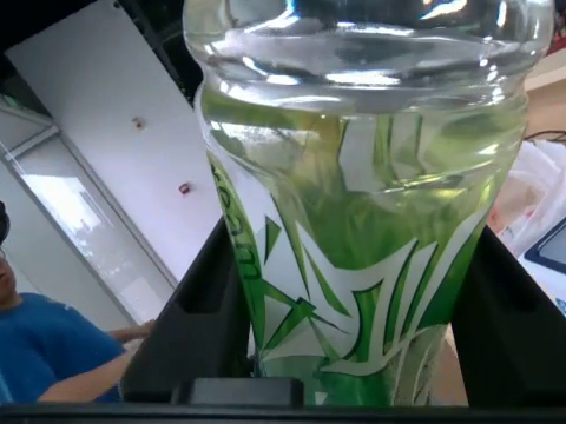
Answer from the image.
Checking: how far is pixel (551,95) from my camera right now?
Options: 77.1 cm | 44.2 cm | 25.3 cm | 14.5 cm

77.1 cm

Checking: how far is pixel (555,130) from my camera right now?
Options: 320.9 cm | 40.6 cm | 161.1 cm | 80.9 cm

80.9 cm

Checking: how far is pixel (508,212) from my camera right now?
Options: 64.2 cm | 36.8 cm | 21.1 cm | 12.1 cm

64.2 cm

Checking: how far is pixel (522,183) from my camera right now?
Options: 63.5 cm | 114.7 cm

63.5 cm

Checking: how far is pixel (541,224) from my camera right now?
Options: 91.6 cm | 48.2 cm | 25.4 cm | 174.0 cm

48.2 cm

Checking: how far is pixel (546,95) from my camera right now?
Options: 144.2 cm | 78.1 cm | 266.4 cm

78.1 cm

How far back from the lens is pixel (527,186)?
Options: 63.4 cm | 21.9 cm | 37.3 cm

63.4 cm

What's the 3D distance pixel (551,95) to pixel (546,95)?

1.1 cm

